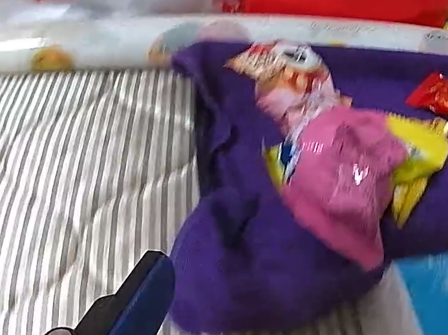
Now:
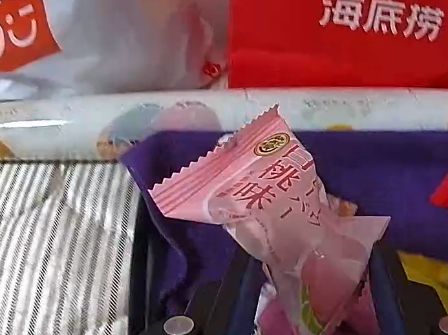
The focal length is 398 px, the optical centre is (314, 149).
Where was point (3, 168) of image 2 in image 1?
[57, 76]
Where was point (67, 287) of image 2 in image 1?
[127, 156]
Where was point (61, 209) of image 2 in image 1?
[115, 103]
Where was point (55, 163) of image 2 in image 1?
[105, 72]
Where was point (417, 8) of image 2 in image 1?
out of view
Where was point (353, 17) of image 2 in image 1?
out of view
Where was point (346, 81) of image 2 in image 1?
[339, 16]
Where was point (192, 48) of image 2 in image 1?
out of view
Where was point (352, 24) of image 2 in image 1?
out of view
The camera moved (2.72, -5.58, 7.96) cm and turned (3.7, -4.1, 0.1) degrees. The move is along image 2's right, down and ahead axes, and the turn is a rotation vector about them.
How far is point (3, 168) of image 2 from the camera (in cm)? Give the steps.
Match in image 1: (57, 76)
Lens distortion: too large to triangulate
Estimated depth ≈ 22.5 cm
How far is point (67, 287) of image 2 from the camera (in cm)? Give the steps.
Match in image 1: (127, 156)
Lens distortion: too large to triangulate
Estimated depth ≈ 18.1 cm
